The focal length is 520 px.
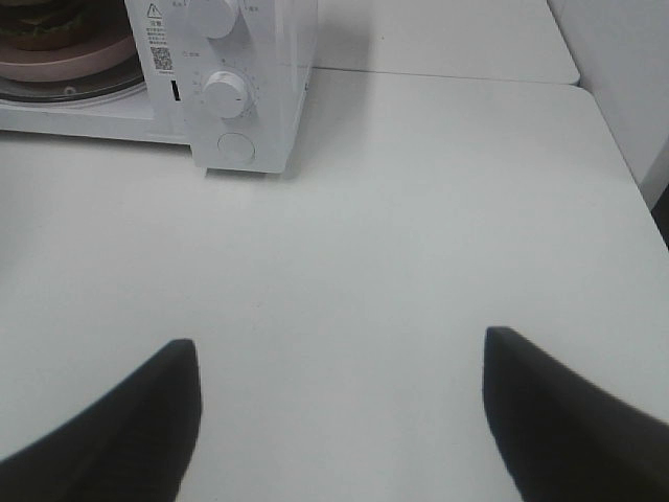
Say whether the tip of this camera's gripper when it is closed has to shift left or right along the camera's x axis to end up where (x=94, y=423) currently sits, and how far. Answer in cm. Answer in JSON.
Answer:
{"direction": "left", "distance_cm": 3.8}

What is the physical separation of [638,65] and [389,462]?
1.610 ft

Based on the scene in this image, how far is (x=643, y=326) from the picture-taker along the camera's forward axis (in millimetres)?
427

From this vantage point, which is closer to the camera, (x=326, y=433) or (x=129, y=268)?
(x=326, y=433)

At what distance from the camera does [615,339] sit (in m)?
0.419

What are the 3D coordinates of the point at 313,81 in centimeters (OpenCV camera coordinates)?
(-2.8, -19.4, 67.4)

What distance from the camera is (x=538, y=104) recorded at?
0.648 m

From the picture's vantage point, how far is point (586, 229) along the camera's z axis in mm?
502

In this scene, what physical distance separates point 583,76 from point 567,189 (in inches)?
9.69

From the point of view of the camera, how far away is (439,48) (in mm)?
739

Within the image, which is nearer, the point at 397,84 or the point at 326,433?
the point at 326,433

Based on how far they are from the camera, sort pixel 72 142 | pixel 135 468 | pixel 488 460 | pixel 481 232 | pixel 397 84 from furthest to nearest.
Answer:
pixel 397 84
pixel 72 142
pixel 481 232
pixel 488 460
pixel 135 468

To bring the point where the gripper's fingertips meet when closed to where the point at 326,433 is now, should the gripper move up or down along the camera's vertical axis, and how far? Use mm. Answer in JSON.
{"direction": "down", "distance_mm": 107}

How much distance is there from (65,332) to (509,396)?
395 mm

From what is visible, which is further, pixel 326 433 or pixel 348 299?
pixel 348 299

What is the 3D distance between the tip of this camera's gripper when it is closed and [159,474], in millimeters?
43

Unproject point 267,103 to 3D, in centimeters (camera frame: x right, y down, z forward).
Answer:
(-6.0, -11.5, 46.5)

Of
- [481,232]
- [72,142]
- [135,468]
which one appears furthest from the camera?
[72,142]

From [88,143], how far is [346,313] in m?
0.355

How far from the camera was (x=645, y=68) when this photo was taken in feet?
1.813

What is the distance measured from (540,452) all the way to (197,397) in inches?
2.79

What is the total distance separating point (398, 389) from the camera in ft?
1.262

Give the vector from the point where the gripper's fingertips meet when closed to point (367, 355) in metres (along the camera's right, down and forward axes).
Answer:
(0.025, 0.064, 0.283)

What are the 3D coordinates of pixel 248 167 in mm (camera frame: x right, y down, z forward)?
(-87, -64, 522)

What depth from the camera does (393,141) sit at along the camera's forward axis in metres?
0.590

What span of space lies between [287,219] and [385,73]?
29.3 centimetres

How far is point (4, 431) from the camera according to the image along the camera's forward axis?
0.358 metres
